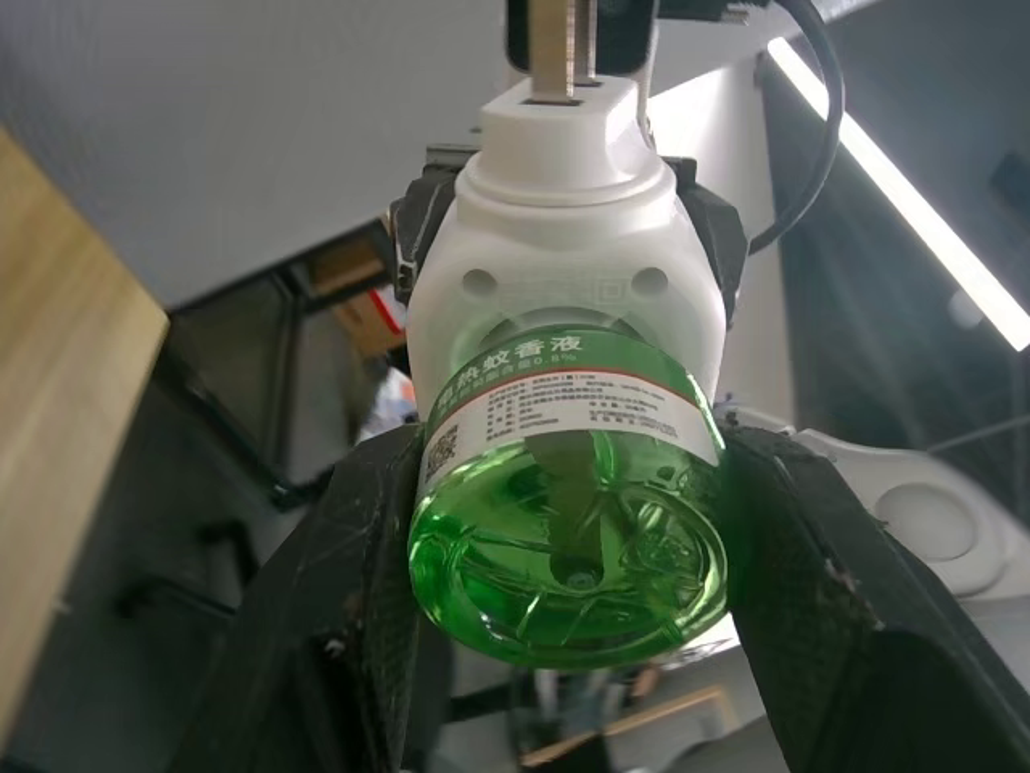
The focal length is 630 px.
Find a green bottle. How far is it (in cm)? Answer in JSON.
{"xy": [567, 548], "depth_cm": 7.8}
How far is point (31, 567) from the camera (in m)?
0.280
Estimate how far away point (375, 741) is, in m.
0.064
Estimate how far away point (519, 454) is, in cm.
7.1
